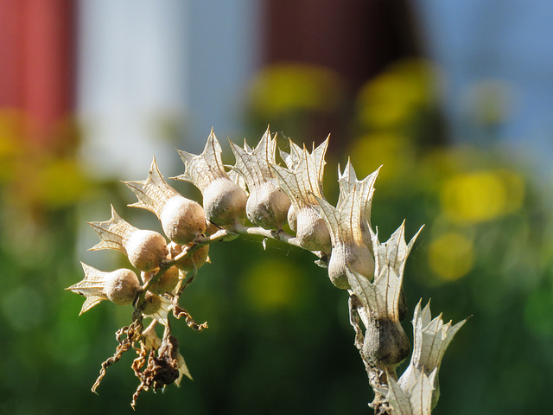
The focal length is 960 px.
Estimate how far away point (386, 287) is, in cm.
20.0
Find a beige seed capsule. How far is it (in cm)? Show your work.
Pixel: (305, 194)
Endpoints: (296, 146), (312, 250)
Span in the image = √((312 − 296)² + (250 − 146)²) = 105 px
Real span ≈ 2.3 cm
Distance = focal length × real span / span in the image = 960 × 2.3 / 105 = 21.0 cm
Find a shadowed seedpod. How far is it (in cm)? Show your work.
Pixel: (384, 302)
Endpoints: (380, 366), (403, 224)
Span in the image = √((403 − 380)² + (366 − 224)²) = 144 px
Real span ≈ 3.0 cm
Distance = focal length × real span / span in the image = 960 × 3.0 / 144 = 20.0 cm
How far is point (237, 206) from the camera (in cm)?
22.3
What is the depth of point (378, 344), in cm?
19.7
